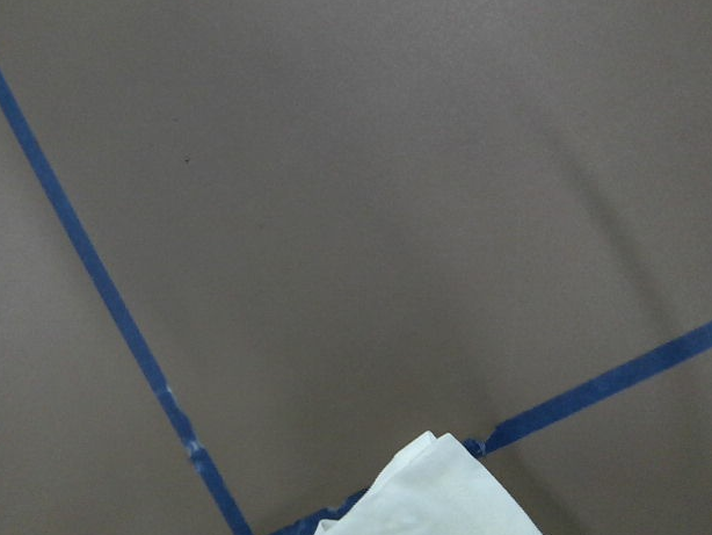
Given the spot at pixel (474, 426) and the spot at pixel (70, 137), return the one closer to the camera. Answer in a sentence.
In the comparison between the spot at pixel (474, 426) and the spot at pixel (70, 137), the closer to the camera is the spot at pixel (474, 426).

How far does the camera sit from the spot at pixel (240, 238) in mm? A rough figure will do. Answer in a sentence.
The spot at pixel (240, 238) has a depth from the camera of 264 mm.

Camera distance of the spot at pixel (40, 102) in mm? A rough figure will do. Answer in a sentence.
As far as I can tell, the spot at pixel (40, 102) is 286 mm from the camera.

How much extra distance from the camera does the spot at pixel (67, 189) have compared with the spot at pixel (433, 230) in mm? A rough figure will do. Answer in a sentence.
The spot at pixel (67, 189) is farther from the camera than the spot at pixel (433, 230) by 42 mm.

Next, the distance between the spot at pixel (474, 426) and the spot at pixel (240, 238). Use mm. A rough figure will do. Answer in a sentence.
The segment joining the spot at pixel (474, 426) and the spot at pixel (240, 238) has a length of 142 mm.

